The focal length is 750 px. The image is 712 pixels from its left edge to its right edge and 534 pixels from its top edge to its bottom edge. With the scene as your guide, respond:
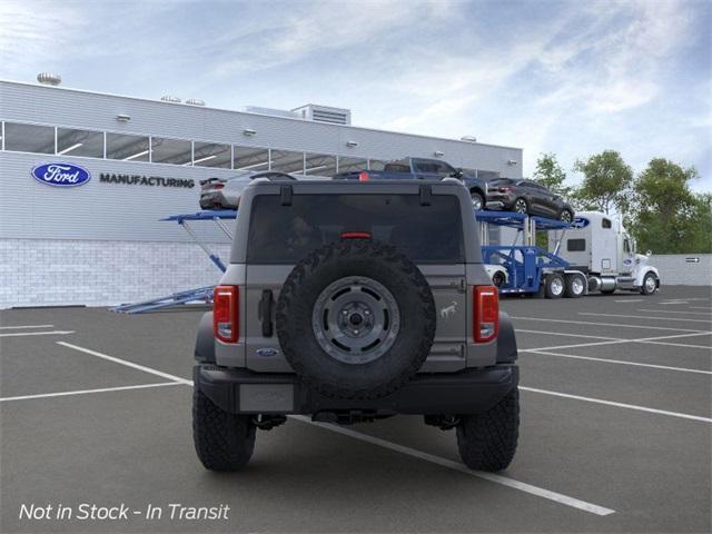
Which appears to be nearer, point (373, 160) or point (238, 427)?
point (238, 427)

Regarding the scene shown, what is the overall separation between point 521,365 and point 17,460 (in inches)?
260

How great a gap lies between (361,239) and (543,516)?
1863 mm

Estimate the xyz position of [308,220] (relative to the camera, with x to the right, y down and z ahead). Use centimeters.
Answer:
(-31, -30, 489)

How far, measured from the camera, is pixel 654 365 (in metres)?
10.0

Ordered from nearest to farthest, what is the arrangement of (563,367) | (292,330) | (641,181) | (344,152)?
(292,330) < (563,367) < (344,152) < (641,181)

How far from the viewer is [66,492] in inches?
183

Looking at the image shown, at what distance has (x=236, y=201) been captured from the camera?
2367 cm

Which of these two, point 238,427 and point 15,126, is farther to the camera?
point 15,126

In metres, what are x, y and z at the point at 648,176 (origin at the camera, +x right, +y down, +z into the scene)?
(27.60, -8.57, 70.44)

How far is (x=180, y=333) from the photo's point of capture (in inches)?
593

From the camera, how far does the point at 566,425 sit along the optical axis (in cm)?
645

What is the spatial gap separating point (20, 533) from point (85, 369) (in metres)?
6.16

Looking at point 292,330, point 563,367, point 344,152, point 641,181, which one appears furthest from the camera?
point 641,181

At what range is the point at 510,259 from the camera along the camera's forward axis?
2866 cm

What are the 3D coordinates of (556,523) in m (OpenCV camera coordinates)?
(1.10, 1.40, 4.07)

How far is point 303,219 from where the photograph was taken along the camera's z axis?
489 centimetres

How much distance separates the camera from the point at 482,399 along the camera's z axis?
4.48 metres

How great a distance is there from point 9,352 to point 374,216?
9.24m

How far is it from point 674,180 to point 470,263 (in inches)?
2808

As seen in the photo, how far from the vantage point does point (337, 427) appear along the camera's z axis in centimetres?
648

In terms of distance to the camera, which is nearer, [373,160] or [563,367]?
[563,367]

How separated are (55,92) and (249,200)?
24.6 meters
